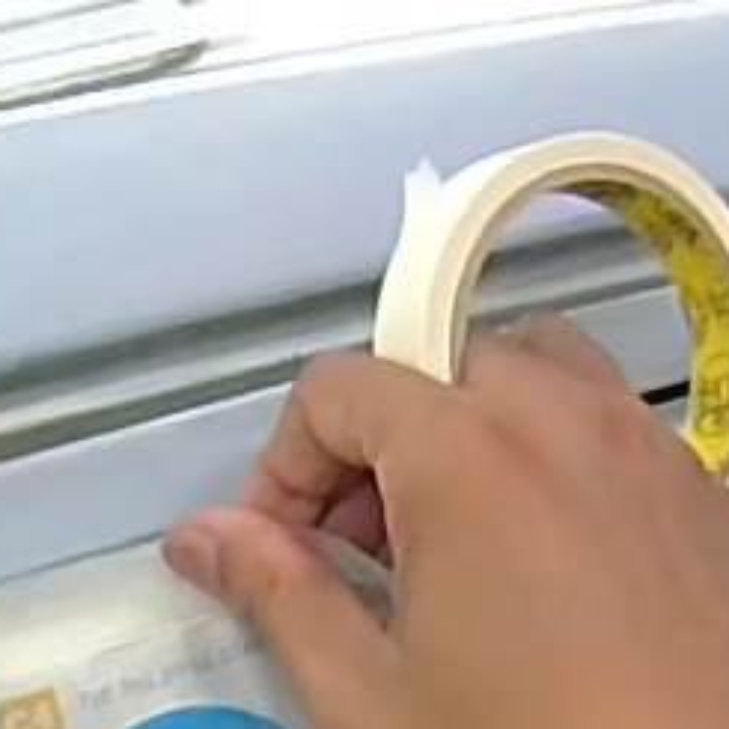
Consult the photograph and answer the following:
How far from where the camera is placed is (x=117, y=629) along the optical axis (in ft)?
1.152

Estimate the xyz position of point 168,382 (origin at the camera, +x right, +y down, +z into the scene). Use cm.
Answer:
(-4.9, 0.4, 40.8)

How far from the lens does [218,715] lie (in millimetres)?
353

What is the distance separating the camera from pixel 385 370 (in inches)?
12.66

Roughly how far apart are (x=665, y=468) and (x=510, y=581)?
0.047m

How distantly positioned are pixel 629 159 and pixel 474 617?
121 millimetres

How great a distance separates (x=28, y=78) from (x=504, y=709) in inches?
9.11

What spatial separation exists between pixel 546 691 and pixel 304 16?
24.3cm

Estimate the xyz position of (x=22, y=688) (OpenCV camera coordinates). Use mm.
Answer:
(-72, 69, 344)

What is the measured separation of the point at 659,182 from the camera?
1.198 ft

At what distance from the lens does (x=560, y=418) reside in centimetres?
30.3

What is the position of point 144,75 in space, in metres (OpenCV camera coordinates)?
(-0.058, -0.076, 0.438)

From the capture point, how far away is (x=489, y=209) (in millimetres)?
340

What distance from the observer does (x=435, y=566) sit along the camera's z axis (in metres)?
0.293

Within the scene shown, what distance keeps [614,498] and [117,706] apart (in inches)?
4.72

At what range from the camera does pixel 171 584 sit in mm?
356

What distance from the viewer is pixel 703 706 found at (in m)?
0.282
